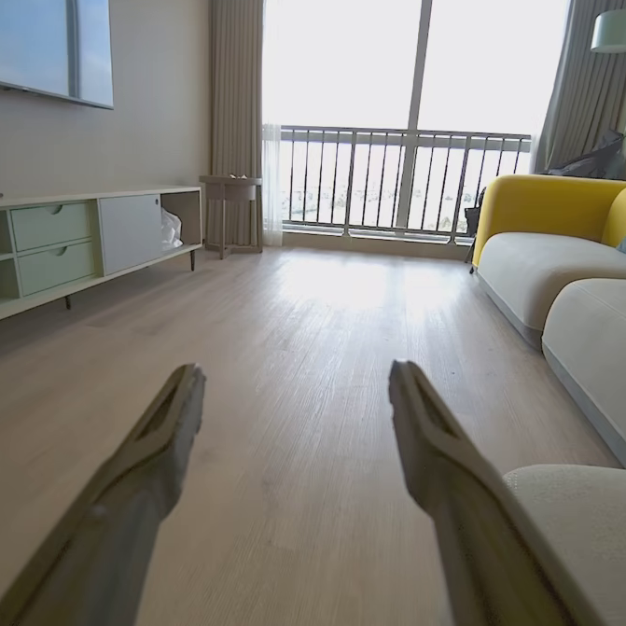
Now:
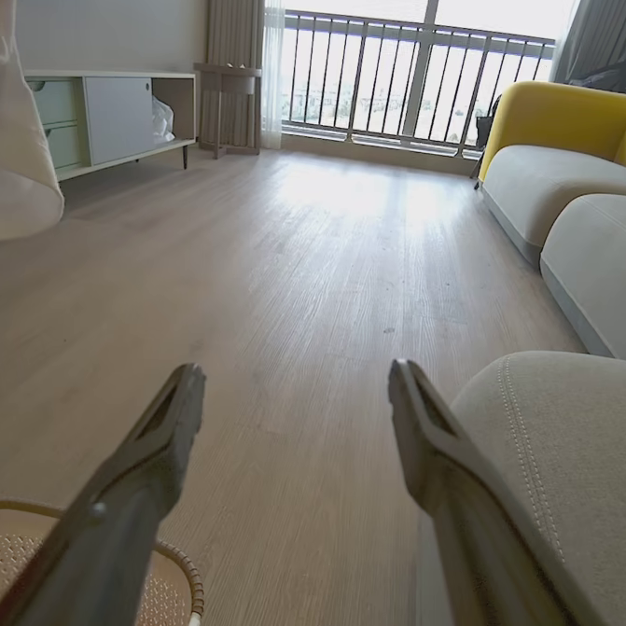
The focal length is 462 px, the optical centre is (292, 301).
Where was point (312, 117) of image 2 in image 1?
[310, 214]
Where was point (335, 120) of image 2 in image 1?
[332, 217]
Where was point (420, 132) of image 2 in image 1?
[412, 223]
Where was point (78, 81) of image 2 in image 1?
[93, 203]
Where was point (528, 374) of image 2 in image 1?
[533, 485]
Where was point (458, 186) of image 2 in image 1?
[454, 271]
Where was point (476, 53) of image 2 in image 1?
[458, 151]
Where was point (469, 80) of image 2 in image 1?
[454, 175]
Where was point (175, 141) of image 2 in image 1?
[183, 246]
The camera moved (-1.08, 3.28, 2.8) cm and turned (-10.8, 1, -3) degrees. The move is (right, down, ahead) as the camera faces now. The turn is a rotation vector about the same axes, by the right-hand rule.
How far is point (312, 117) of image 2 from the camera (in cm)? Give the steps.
Same point in image 1: (310, 214)
Lens distortion: small
Corrected for the turn = (310, 214) rotated by (10.8, -1, 3) degrees = (310, 120)
Disparity in y = 120 - 117 = 3 px, too small to triangulate
Depth ≈ 333.3 cm
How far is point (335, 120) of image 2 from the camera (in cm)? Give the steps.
Same point in image 1: (332, 217)
Lens distortion: small
Corrected for the turn = (332, 217) rotated by (10.8, -1, 3) degrees = (333, 125)
Disparity in y = 125 - 120 = 5 px, too small to triangulate
Depth ≈ 330.9 cm
